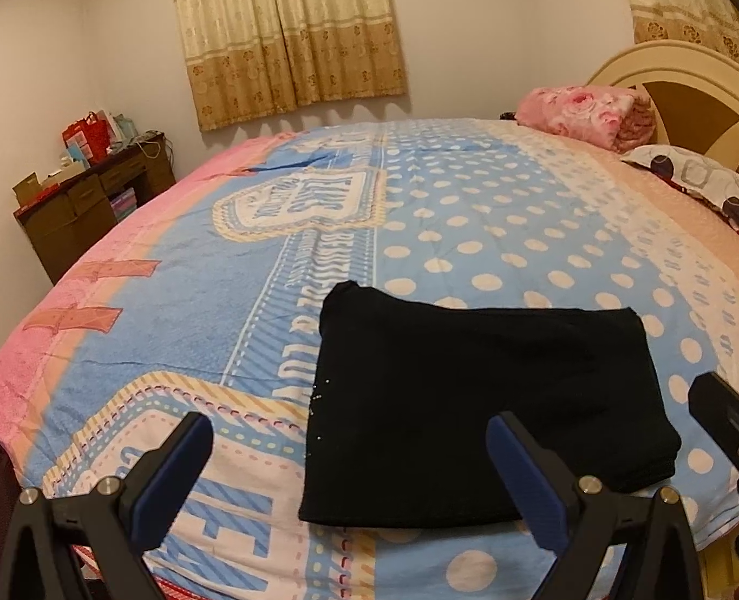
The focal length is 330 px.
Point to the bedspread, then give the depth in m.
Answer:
(195, 285), 0.388 m

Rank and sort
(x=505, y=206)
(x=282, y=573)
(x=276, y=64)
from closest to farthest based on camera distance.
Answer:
(x=282, y=573) < (x=505, y=206) < (x=276, y=64)

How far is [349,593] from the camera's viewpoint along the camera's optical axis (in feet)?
0.469

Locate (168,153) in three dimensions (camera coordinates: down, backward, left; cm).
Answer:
(-122.1, -213.6, 160.4)

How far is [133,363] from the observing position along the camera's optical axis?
0.945 ft

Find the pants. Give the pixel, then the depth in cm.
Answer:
[466, 399], 19.6 cm

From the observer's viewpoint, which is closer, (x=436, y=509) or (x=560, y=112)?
(x=436, y=509)

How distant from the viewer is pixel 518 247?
379mm

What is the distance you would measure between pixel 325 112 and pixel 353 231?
2.060 meters

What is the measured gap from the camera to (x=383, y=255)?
398mm

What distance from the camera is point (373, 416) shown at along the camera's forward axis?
0.193 metres

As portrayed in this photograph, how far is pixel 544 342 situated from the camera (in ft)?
0.698

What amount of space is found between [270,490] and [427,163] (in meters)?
0.692

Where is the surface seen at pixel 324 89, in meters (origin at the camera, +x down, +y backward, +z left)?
(-1.448, -1.922, 0.282)

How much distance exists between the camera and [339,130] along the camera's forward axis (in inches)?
48.03

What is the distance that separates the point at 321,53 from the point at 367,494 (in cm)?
240.7

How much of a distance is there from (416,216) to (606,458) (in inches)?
15.71

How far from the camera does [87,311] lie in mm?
360

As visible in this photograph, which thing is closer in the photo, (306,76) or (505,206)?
(505,206)
